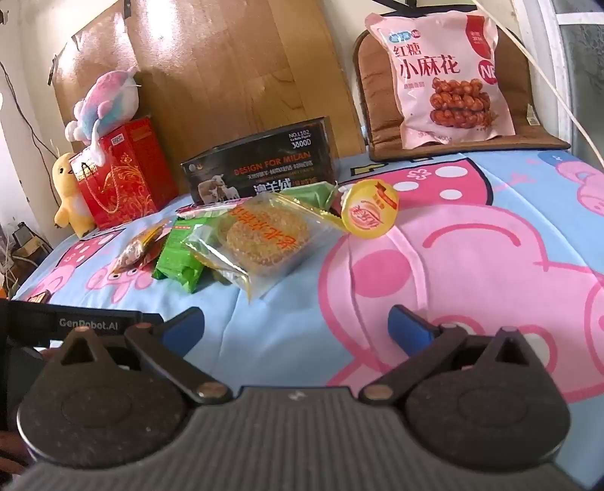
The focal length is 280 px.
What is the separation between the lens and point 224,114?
51.3 cm

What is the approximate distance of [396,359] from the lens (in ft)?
0.411

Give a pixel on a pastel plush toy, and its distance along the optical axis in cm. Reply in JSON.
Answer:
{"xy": [110, 102], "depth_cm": 40.1}

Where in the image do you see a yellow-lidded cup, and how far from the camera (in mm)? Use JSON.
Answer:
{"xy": [372, 212], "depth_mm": 219}

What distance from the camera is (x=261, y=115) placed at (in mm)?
506

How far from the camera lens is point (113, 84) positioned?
0.408 metres

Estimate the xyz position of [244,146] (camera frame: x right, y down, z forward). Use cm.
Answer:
(-6.2, -11.7, 32.9)

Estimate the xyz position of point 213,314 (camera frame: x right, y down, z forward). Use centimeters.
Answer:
(-5.9, 5.3, 19.4)

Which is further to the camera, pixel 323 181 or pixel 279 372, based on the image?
pixel 323 181

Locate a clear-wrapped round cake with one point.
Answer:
(264, 234)

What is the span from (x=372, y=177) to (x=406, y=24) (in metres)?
0.263

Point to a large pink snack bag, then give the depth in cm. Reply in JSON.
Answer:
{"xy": [446, 76], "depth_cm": 32.0}

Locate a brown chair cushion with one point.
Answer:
[526, 128]

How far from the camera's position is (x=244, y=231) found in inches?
8.39

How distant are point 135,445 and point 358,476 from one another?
3.9 cm

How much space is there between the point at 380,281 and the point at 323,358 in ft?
0.212

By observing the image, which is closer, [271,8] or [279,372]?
[279,372]

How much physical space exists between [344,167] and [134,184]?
1.343 feet

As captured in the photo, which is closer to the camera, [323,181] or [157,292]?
[157,292]

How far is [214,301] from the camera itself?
0.208m

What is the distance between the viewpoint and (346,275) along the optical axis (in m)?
0.191

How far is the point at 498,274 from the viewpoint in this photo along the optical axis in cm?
14.3
